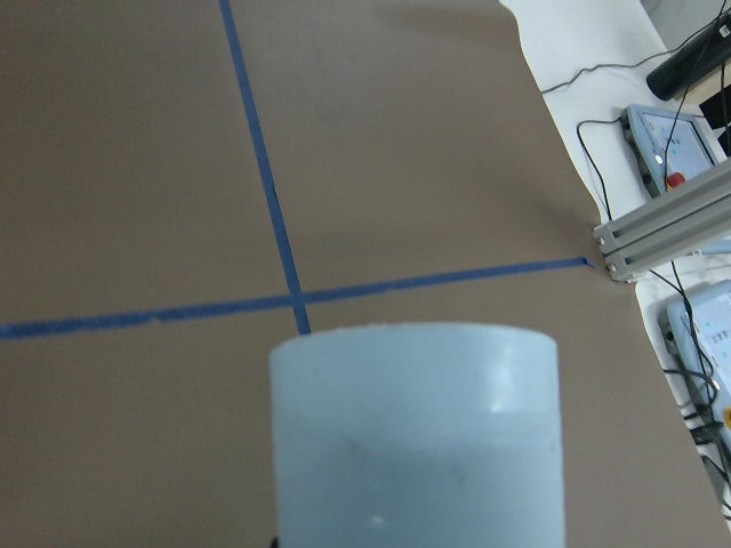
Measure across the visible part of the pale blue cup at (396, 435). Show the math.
True span ≈ 6.8 cm
Edge pixels: (274, 435), (560, 435)
Span in pixels = 560 − 274 = 286 px
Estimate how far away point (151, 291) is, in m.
0.354
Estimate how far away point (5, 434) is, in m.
0.288
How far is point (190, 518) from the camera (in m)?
0.313
